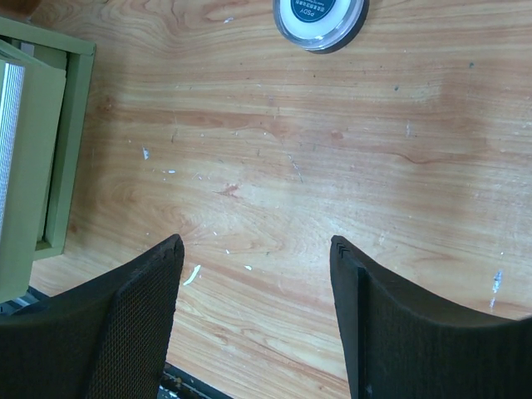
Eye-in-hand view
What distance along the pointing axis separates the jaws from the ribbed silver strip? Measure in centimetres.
15 centimetres
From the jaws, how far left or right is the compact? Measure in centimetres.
4 centimetres right
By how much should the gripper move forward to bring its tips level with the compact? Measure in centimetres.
17 centimetres
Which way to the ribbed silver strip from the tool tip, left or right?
left
